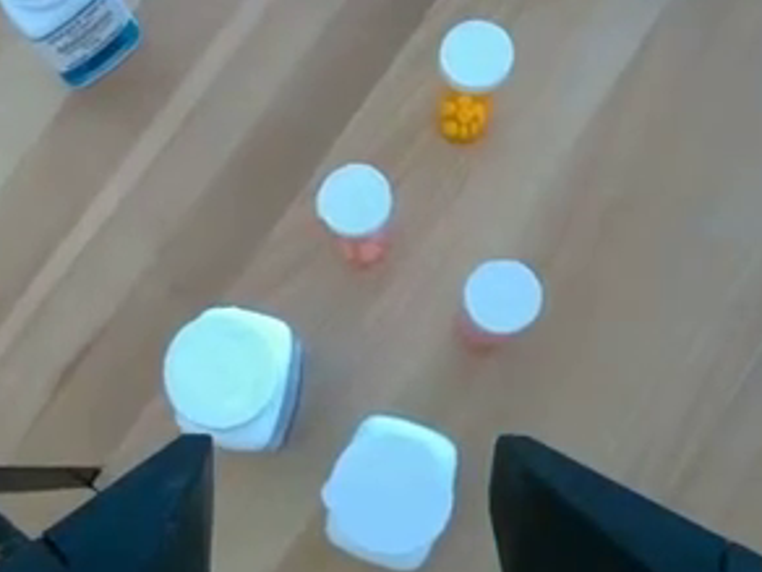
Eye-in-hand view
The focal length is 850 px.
the white cap @ column 476, row 53 camera depth - 31.3 cm
the white cap @ column 476, row 53 grip opening - 2.7 cm
